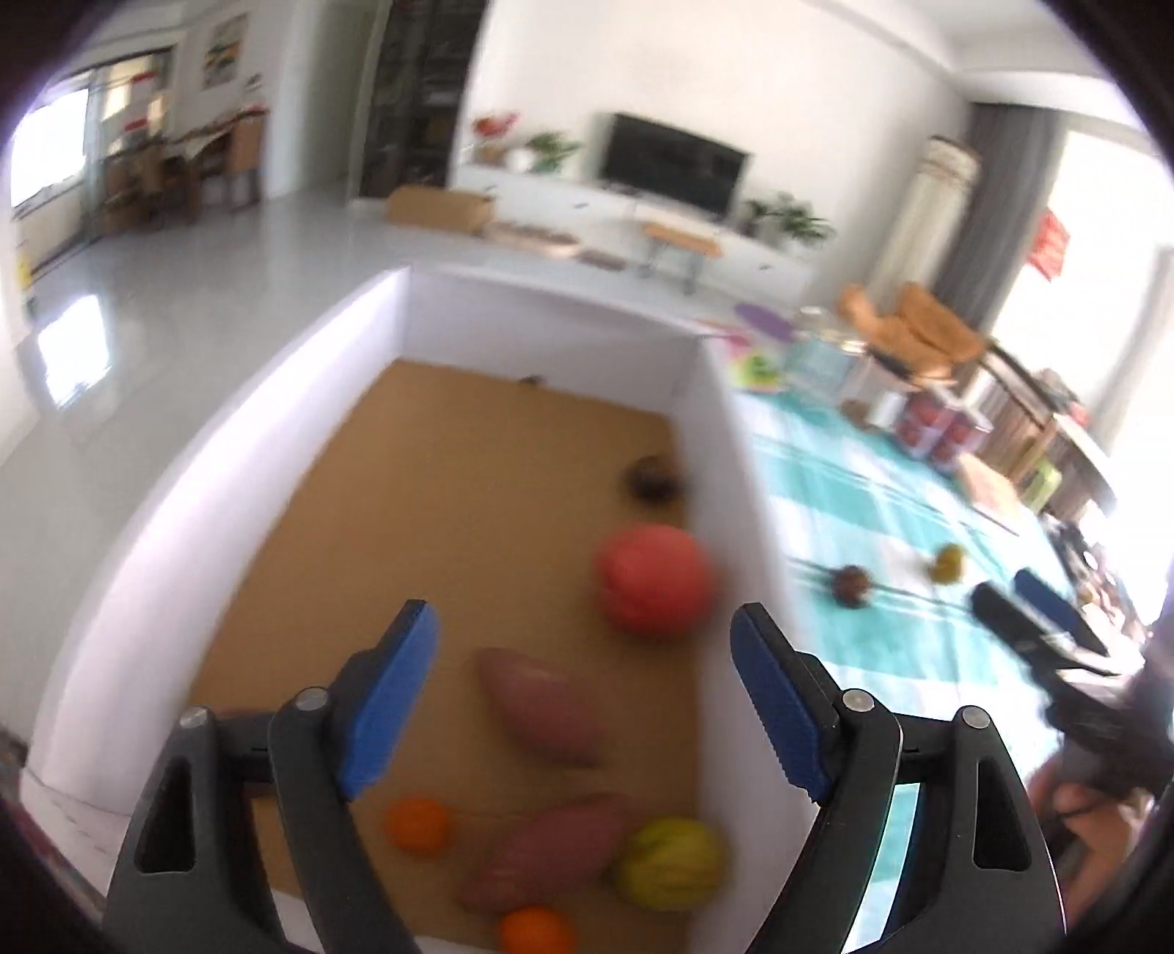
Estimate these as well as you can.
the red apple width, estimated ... 2.7 inches
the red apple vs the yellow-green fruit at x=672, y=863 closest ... The yellow-green fruit
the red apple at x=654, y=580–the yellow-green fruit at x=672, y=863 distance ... 5.8 inches
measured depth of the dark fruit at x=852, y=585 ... 12.7 inches
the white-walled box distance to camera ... 11.7 inches
